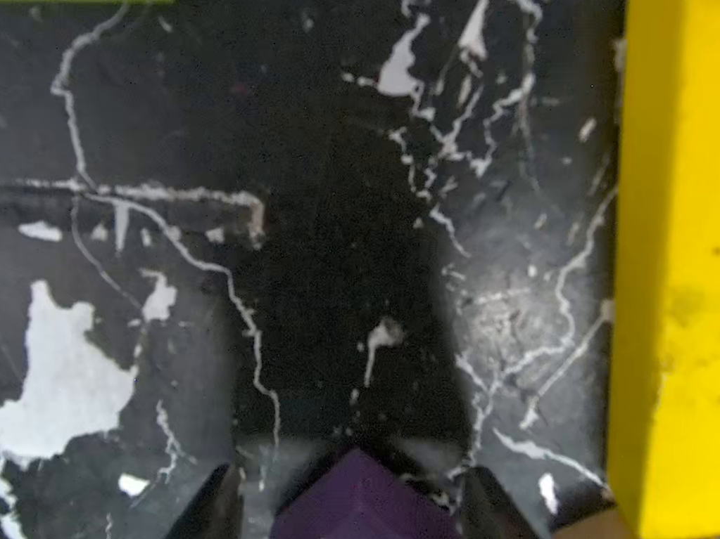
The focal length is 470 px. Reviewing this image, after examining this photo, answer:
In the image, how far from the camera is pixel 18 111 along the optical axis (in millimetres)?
72

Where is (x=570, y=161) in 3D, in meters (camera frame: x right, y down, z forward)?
(0.034, -0.017, 0.076)

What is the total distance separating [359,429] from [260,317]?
0.101 ft

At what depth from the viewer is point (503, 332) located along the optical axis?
3.54 inches

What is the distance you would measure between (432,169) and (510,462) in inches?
2.50

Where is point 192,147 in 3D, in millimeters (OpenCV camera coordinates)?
(-27, -18, 74)

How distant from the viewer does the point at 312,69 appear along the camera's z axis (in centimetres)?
7.0

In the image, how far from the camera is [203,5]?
0.216 ft

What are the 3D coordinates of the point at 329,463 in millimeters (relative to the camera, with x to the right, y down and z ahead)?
(-7, 38, 103)

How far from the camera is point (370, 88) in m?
0.071

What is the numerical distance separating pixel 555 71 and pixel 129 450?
0.105 metres

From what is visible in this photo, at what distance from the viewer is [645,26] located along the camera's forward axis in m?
0.062

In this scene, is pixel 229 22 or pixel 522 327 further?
pixel 522 327

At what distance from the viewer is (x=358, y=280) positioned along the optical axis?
8.5cm

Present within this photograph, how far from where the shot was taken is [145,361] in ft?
0.301

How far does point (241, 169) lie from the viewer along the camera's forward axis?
7.6 centimetres

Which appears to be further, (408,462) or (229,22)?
(408,462)

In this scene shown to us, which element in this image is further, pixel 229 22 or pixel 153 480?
pixel 153 480

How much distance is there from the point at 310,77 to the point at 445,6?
2.2 cm

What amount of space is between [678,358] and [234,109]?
79mm

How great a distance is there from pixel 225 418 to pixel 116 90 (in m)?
0.061
